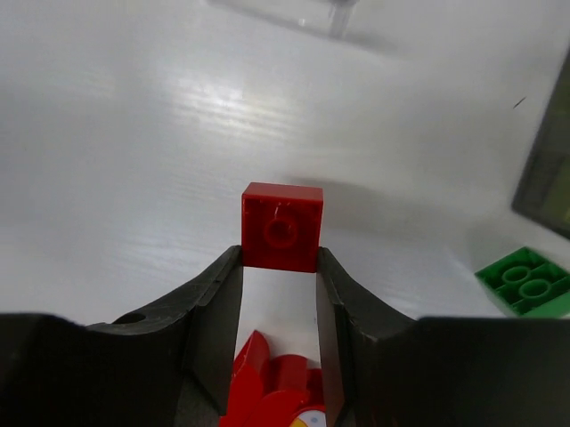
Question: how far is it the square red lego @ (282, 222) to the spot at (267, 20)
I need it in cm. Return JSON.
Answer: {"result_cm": 10.5}

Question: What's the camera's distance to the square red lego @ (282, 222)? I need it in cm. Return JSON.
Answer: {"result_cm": 13.9}

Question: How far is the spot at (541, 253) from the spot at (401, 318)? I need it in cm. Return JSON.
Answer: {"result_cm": 16.2}

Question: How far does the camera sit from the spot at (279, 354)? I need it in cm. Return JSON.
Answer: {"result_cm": 21.8}

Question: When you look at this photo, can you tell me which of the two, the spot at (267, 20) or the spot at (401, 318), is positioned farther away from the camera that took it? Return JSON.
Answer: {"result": "spot at (267, 20)"}

